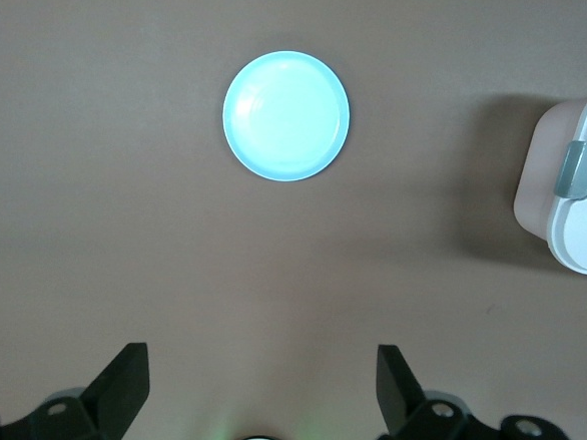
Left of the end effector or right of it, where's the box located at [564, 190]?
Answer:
I'm going with right.
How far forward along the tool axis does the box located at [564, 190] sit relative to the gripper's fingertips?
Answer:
Close to 286 millimetres.
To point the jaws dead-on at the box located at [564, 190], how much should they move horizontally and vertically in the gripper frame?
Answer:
It's 329 millimetres right and 71 millimetres up.
